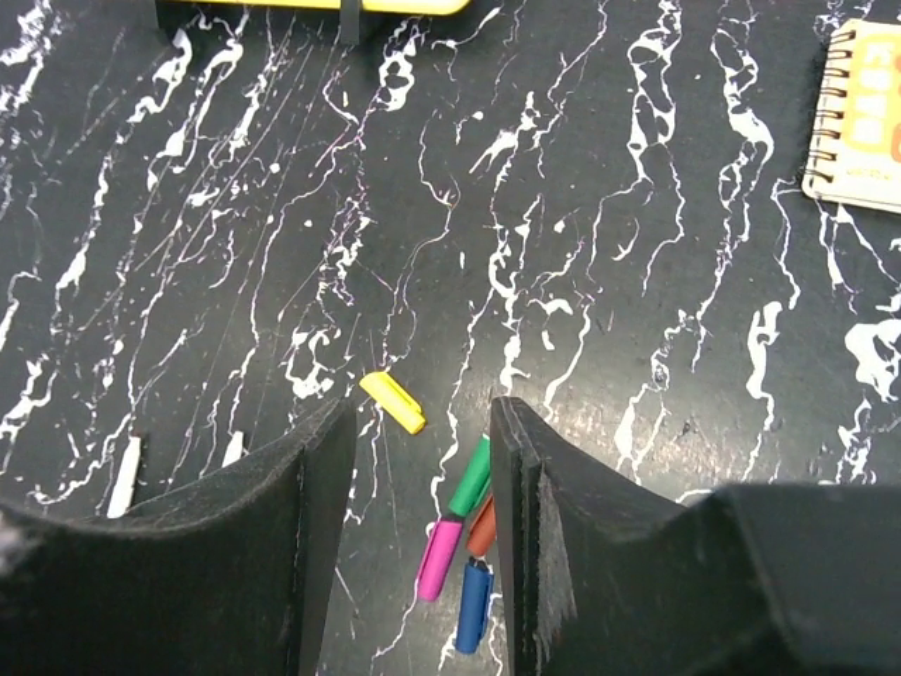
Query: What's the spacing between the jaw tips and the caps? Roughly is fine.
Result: 0.16 m
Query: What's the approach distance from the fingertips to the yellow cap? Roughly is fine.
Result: 0.09 m
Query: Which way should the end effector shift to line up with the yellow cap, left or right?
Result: left
